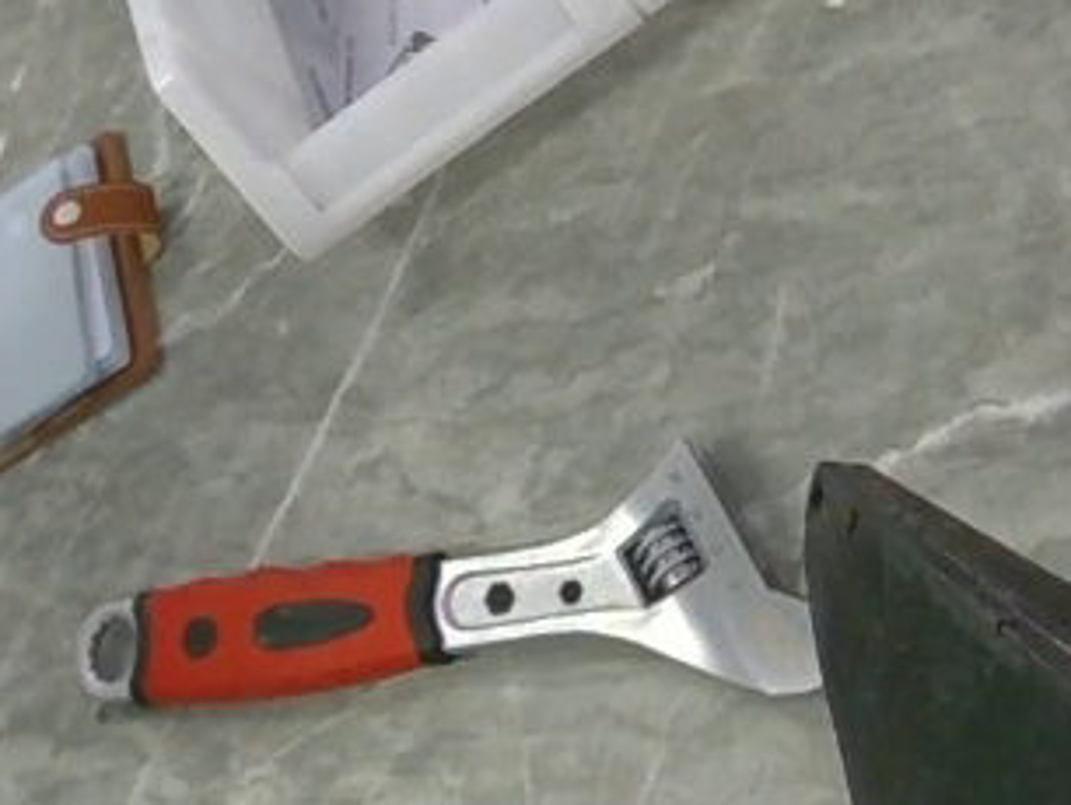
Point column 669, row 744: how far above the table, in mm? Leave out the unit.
0
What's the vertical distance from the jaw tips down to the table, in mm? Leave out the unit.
231
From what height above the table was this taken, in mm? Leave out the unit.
348
